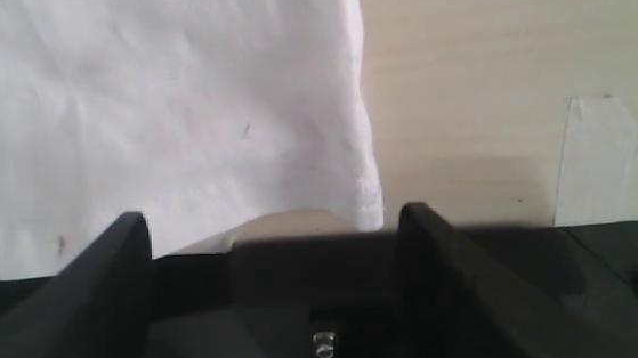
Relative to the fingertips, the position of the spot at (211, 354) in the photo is lower.
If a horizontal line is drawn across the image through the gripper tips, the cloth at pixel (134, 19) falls above it.
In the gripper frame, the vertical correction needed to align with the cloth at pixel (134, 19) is 4 cm up.
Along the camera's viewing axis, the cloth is 15 cm out.
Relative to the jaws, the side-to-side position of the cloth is 4 cm to the left.
